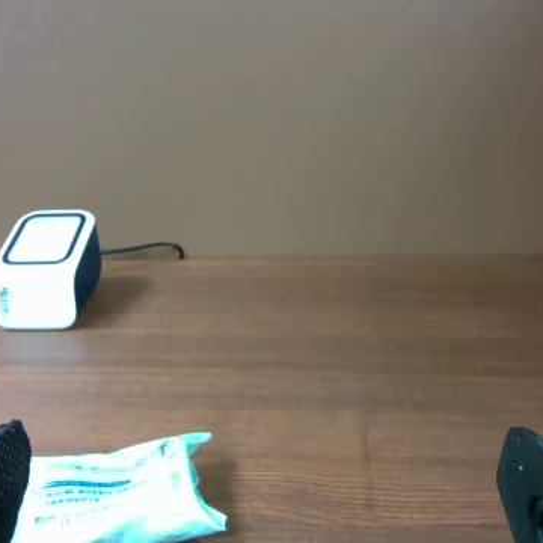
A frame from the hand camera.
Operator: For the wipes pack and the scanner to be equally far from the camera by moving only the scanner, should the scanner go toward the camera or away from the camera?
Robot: Toward the camera.
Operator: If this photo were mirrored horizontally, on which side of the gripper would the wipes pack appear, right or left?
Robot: Right.
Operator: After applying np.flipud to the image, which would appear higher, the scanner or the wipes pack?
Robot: The wipes pack.
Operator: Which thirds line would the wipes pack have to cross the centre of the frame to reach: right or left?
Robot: Right.
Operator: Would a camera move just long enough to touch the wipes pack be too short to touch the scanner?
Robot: Yes.
